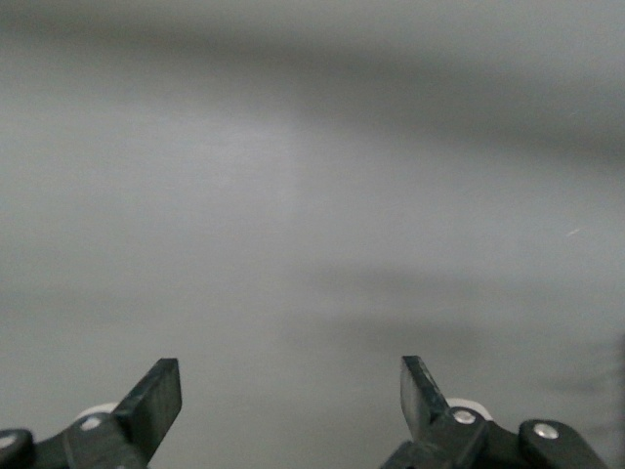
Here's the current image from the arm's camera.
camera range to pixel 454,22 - 18.2 inches.
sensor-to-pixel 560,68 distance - 18.4 inches.
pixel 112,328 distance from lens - 20.1 inches.
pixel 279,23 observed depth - 18.3 inches.
